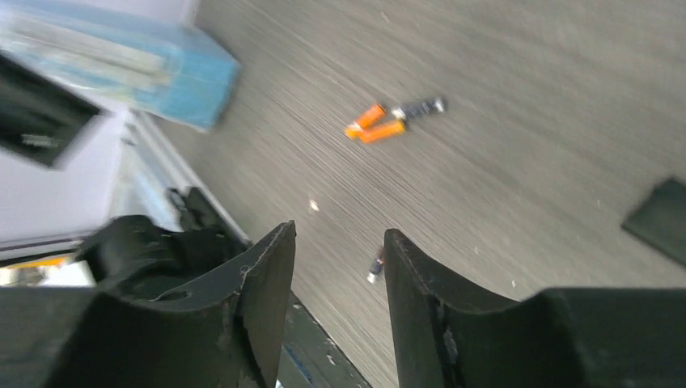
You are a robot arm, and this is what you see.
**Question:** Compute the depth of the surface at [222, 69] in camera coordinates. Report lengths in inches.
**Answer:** about 16.0 inches

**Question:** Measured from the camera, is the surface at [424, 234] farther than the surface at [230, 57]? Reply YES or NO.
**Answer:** NO

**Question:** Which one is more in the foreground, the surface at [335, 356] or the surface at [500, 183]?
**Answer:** the surface at [500, 183]

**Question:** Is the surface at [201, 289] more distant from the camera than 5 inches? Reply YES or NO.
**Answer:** NO

